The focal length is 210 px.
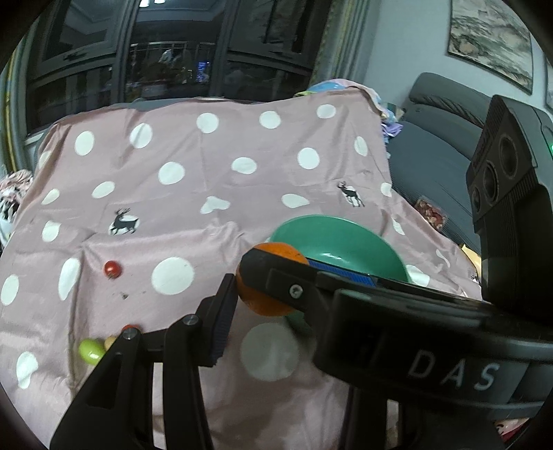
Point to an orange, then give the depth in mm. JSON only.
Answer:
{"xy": [264, 305], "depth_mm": 100}

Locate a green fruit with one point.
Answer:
[90,350]

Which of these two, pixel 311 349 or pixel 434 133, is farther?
pixel 434 133

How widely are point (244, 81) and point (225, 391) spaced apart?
63.93 inches

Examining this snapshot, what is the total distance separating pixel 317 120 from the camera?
630mm

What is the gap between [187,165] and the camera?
493 mm

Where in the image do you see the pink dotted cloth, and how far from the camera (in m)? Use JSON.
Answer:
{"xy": [206, 193], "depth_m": 0.463}

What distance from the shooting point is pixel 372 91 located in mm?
600

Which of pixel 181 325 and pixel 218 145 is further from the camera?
pixel 218 145

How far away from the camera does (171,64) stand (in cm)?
84.6

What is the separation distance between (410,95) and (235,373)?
4.182 ft

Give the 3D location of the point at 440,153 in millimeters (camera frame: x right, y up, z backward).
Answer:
(662, 294, -628)

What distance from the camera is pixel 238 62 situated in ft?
3.251

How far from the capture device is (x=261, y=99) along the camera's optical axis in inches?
55.08

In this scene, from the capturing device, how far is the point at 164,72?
85.6 centimetres

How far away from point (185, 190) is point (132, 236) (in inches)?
7.67

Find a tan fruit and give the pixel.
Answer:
[109,340]

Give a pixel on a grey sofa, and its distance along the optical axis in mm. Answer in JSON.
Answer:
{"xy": [432, 145], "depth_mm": 656}

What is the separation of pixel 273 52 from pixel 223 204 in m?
1.191

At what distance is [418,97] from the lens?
740 mm

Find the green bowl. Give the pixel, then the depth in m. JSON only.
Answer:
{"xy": [346, 243], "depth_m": 0.352}

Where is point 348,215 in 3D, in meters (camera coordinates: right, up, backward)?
(0.186, 0.029, -0.528)

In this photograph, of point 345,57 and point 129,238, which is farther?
point 345,57
